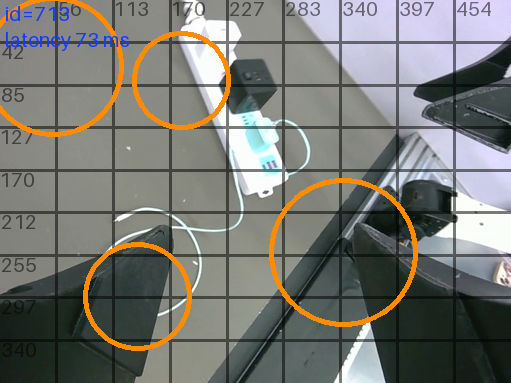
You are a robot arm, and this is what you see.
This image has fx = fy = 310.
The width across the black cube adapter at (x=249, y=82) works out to 3.2in.
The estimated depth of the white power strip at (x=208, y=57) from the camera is 19.7in.
